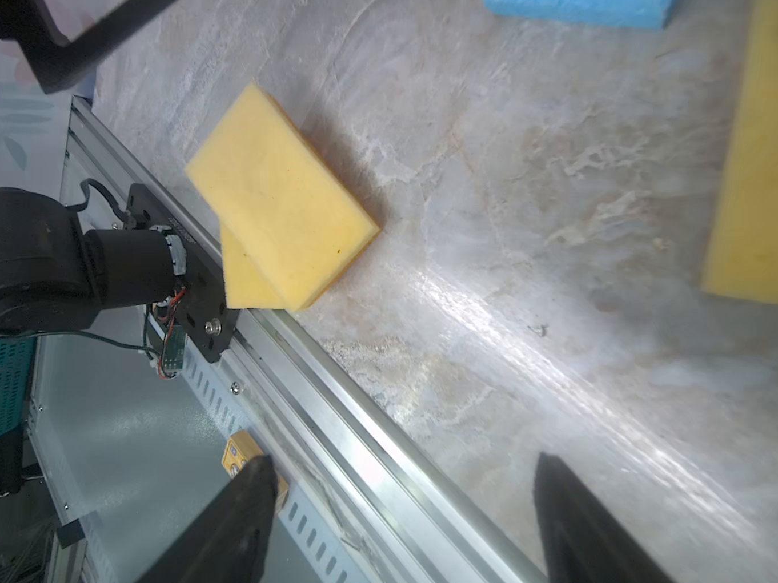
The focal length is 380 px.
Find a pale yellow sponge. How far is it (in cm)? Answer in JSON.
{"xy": [301, 228], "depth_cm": 22.4}
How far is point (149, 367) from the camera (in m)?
0.404
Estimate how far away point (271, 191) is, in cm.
22.9
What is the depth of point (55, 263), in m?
0.250
